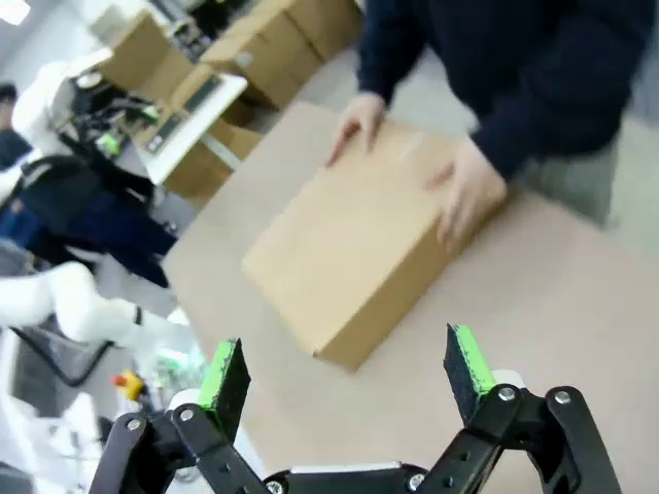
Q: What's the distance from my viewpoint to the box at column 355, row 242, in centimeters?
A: 52.1 cm
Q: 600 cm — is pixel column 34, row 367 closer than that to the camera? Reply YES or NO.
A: YES
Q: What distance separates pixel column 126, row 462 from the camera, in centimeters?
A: 7.7 cm
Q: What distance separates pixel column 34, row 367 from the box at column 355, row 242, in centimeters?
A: 372.6 cm
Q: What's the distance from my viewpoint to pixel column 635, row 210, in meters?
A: 1.114 m
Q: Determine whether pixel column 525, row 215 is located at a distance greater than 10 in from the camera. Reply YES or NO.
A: YES
